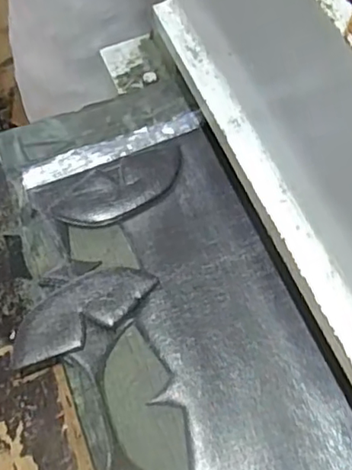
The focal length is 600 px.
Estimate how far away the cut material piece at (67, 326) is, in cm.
54.5
